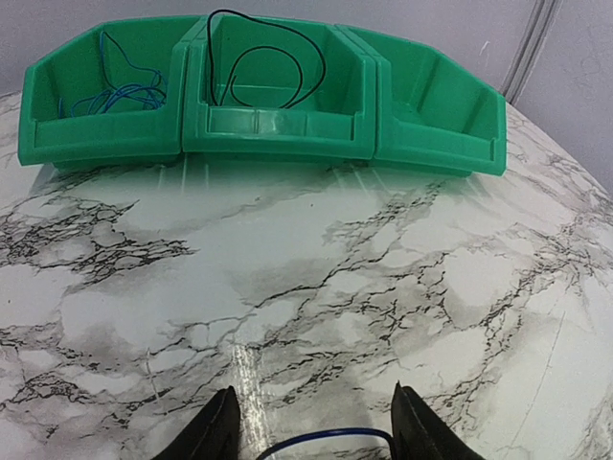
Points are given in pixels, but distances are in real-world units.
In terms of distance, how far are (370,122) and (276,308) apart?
0.13 meters

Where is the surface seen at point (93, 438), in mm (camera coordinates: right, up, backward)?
(-86, -79, -90)

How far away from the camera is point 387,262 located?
180 mm

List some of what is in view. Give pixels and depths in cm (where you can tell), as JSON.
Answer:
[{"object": "green bins", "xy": [279, 129], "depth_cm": 18.6}, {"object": "blue cable", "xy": [326, 434]}]

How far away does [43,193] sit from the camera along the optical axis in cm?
17.1

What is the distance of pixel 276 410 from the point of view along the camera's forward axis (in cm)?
11.5

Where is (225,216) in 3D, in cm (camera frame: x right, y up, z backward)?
(-5.1, 1.2, -18.4)

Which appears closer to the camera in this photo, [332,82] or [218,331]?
[218,331]

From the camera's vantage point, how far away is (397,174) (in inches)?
9.62

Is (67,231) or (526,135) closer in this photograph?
(67,231)

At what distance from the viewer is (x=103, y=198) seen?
0.18 meters

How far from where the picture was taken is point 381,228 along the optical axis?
0.20 m

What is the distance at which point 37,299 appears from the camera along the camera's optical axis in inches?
4.80

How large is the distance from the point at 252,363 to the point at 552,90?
676mm

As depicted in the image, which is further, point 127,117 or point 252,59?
point 252,59

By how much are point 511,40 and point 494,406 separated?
0.65 m

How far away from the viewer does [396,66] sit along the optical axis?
318 mm

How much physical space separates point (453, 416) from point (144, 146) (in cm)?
21.8
